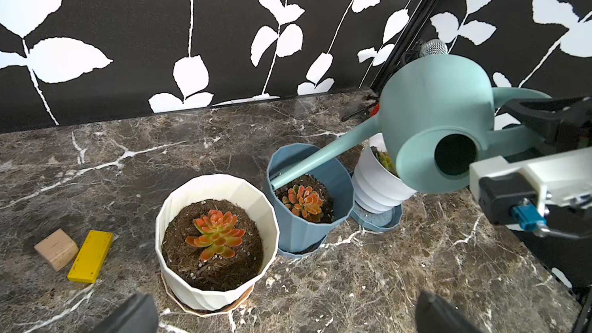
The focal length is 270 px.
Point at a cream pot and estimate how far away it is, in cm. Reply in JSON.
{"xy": [200, 294], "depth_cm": 25.6}
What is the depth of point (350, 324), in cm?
40.1
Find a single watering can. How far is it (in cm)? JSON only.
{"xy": [435, 121], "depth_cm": 27.9}
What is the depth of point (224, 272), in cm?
31.3
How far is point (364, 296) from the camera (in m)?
0.436
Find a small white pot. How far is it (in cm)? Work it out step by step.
Pixel: (377, 187)
Opposite edges: (360, 154), (392, 206)
Size in the image = sqrt((392 - 360)**2 + (206 - 154)**2) = 61 px
True size ~ 11.0 cm
Depth = focal length * true size / size in the image = 270 * 11.0 / 61 = 48.7 cm
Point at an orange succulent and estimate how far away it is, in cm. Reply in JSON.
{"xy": [302, 200], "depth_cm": 39.6}
